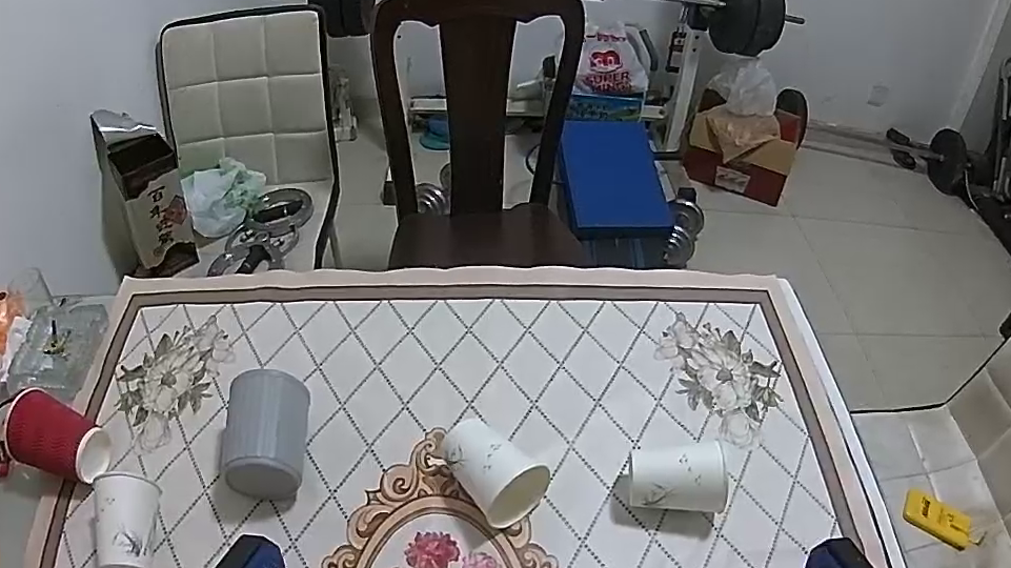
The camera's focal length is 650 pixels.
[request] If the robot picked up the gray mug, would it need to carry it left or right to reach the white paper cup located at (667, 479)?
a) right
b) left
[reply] a
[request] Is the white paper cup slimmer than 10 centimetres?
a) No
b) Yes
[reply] b
